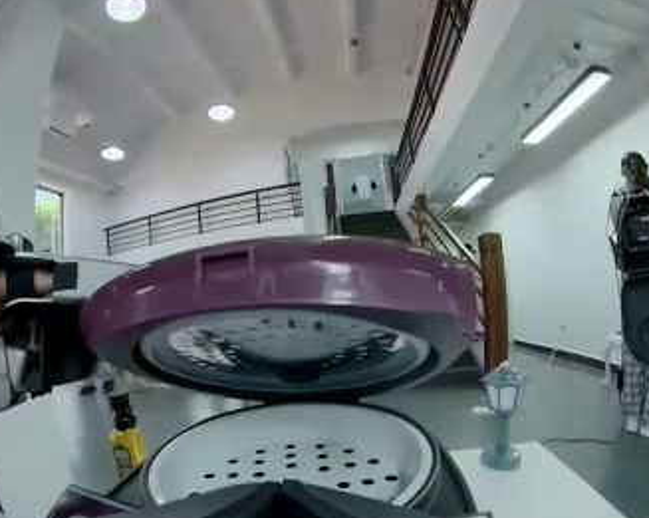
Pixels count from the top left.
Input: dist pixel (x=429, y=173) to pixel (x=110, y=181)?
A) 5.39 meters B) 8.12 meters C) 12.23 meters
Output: B)
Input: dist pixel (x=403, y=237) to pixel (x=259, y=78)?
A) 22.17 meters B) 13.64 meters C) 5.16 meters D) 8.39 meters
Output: C)
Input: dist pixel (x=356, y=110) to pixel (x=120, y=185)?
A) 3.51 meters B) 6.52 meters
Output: B)
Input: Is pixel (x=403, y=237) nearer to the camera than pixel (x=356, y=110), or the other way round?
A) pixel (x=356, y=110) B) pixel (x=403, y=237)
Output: B)
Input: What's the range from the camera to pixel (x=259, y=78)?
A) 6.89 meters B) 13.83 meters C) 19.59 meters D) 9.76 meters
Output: A)
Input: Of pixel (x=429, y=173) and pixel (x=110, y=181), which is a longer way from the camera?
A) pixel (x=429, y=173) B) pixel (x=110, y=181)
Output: B)
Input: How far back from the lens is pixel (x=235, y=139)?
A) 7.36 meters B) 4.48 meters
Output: A)
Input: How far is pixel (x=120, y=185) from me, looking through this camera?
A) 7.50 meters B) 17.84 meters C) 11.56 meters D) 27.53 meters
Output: A)
